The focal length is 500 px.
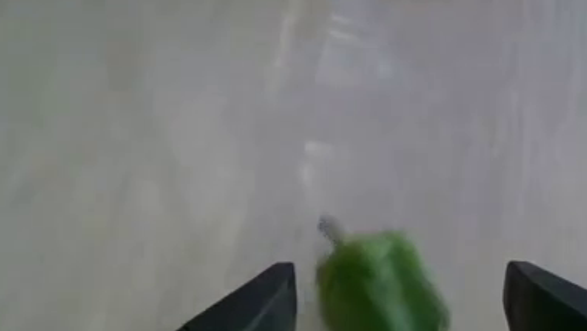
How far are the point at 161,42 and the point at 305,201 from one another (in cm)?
6.9

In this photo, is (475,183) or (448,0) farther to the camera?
(448,0)

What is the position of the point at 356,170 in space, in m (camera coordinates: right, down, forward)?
(0.019, 0.002, 0.146)

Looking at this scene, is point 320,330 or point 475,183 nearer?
point 320,330

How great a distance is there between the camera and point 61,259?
13.0cm

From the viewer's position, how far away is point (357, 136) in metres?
0.152

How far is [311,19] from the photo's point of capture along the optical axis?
0.571ft

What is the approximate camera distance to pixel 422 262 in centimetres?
13.2

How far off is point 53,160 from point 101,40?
0.042 metres

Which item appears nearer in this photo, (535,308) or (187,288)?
(535,308)

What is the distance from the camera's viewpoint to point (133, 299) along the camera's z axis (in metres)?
0.126

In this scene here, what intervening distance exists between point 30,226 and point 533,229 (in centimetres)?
13.6

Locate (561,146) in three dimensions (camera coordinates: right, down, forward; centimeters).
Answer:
(8.8, -0.7, 15.6)

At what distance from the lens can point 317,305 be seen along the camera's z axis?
0.127 meters

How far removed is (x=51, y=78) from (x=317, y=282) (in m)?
0.096

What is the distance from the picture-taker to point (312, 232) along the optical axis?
0.137 metres

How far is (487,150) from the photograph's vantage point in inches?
6.03
